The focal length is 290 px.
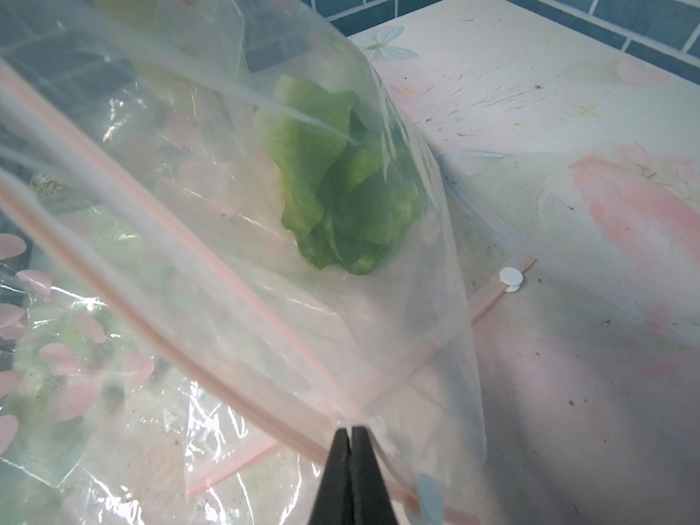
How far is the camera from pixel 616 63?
372 mm

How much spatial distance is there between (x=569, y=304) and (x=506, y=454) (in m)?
0.109

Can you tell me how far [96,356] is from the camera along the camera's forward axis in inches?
8.88

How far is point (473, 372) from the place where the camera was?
0.640ft

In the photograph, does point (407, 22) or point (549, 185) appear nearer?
point (549, 185)

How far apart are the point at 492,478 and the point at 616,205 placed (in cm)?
23.4

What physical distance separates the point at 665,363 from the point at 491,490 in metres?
0.136

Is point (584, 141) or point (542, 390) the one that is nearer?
point (542, 390)

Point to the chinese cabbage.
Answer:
(344,182)

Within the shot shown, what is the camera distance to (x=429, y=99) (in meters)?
0.376

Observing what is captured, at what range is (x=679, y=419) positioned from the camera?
0.171 metres

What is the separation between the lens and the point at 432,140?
0.330m

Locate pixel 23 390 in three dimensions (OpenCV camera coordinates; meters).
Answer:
(-0.251, 0.091, 0.219)

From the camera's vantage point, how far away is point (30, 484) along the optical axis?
0.615ft

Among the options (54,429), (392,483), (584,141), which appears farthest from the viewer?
(584,141)

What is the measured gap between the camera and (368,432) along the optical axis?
9.3 centimetres

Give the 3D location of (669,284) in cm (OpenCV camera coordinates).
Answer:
(22.8, 1.5, 21.4)

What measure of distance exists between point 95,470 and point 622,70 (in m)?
0.623
